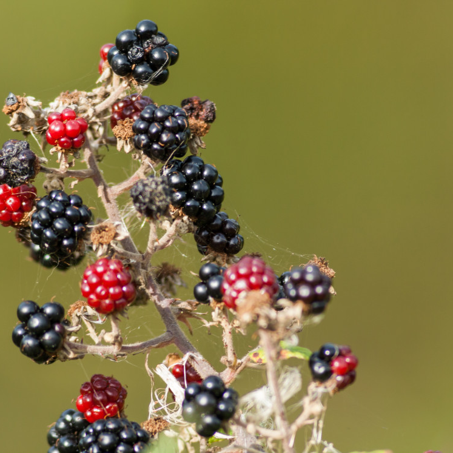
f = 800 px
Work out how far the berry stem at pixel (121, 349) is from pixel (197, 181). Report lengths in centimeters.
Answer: 5.0 centimeters
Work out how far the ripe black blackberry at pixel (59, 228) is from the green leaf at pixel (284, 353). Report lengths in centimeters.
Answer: 6.7 centimeters
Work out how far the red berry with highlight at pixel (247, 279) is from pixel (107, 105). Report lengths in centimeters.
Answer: 7.6 centimeters
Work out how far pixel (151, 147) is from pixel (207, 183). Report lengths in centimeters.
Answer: 1.8 centimeters
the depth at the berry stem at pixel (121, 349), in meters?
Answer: 0.215 meters
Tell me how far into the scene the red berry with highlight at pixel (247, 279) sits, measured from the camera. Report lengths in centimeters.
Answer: 18.6 centimeters
